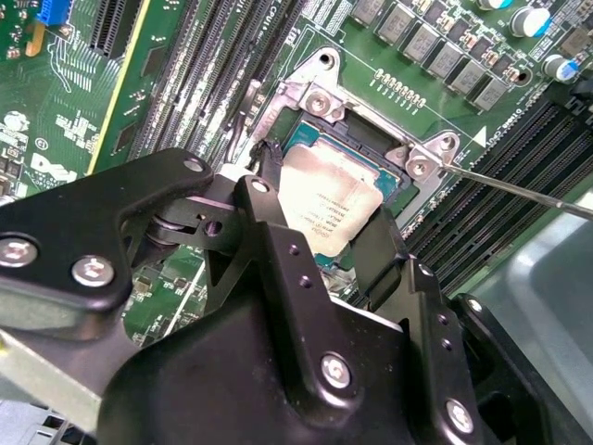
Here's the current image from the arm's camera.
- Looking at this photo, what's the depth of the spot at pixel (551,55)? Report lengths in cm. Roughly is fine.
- 12 cm
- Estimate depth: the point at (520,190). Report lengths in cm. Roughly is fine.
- 11 cm
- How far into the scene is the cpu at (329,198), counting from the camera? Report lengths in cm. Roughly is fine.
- 15 cm
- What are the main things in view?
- A black gripper, a processor chip with its metal socket frame, a green circuit board, long black slots and a thin metal rod.
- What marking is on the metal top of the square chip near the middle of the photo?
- Small lines of printed text
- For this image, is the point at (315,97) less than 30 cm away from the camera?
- yes
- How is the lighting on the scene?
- It is bright, with shiny highlights on the metal parts and the gripper's screws.
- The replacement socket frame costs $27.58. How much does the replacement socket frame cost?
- $27.58
